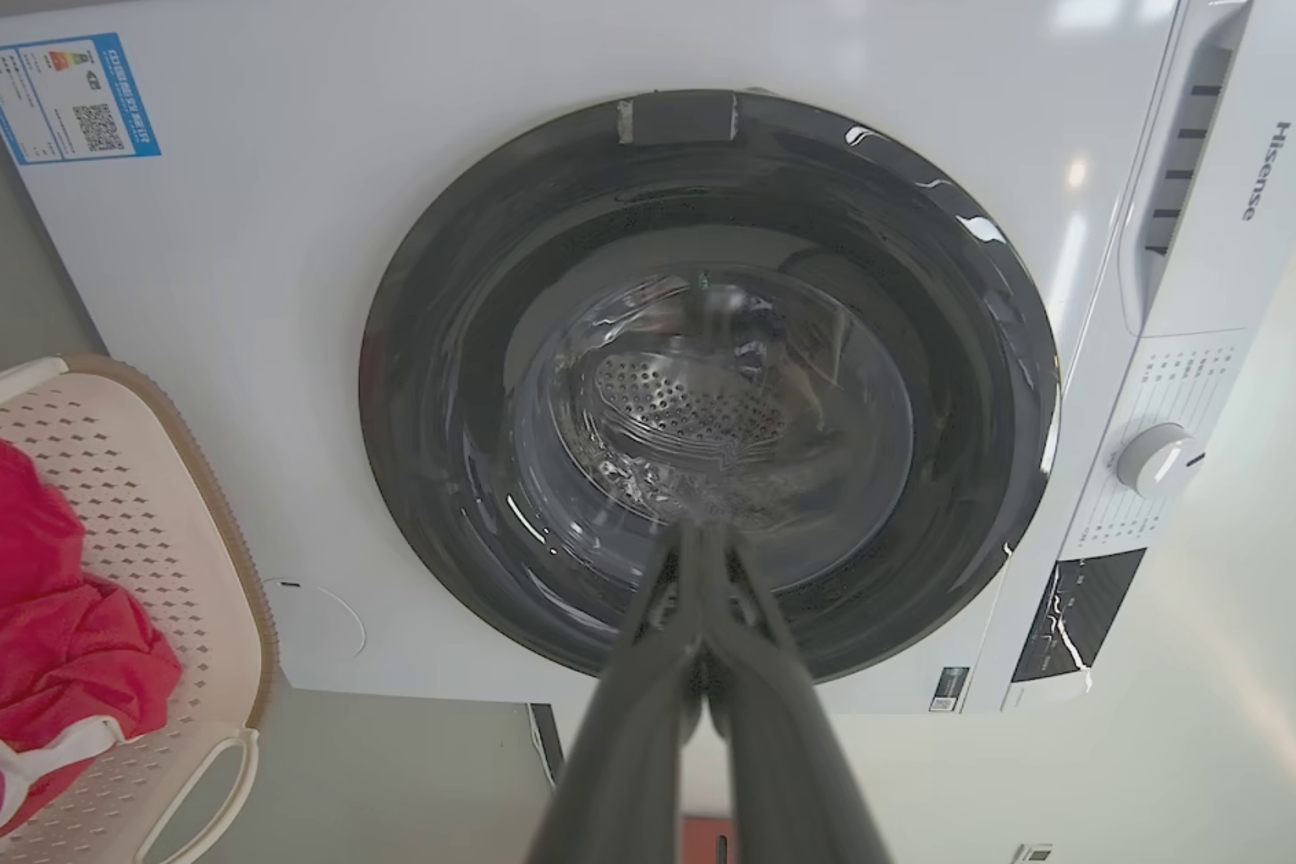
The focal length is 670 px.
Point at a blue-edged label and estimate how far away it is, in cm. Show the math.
Position in the image: (61, 88)
Opposite edges: (56, 40), (71, 162)
Size in pixels = √((71 - 56)² + (162 - 40)²) = 123 px
Physical size ≈ 7.2 cm
Distance = focal length · physical size / size in pixels = 670 · 7.2 / 123 = 39.2 cm
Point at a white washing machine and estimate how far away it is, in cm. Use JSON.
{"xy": [586, 253], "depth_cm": 43.0}
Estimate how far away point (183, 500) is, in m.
0.452
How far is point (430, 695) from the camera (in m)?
0.685
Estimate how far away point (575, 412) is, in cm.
52.8
